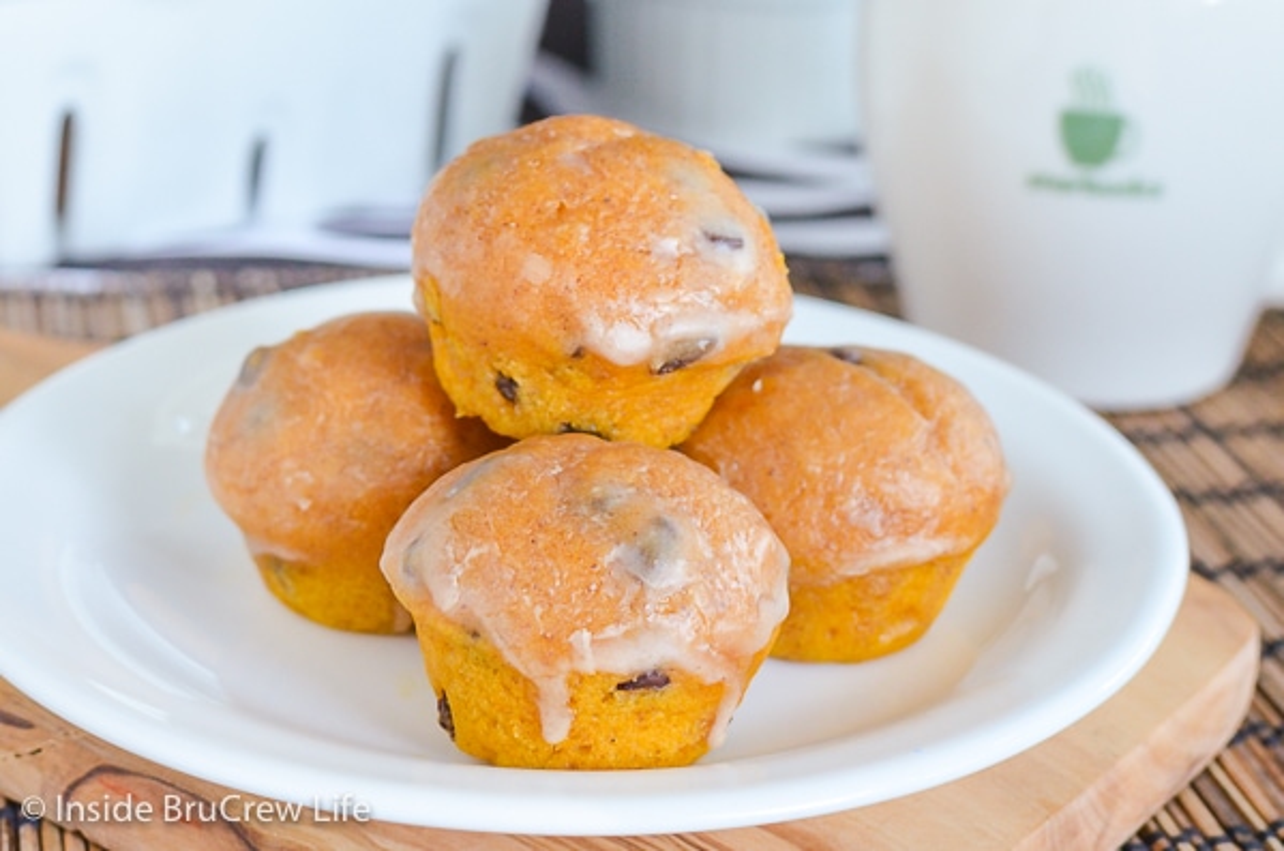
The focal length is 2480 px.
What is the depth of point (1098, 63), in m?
0.44
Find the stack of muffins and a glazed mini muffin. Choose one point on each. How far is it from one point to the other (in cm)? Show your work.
Stack of muffins: pixel (599, 457), depth ≈ 31.0 cm
Glazed mini muffin: pixel (586, 603), depth ≈ 29.5 cm
Gap across the image ≈ 1.7 cm
Depth gap = 31.0 − 29.5 = 1.5 cm
Straight-line distance = √(gap across the image² + depth gap²) = √(1.7² + 1.5²) = 2.3 cm
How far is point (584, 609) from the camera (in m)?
0.29
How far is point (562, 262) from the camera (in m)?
0.31
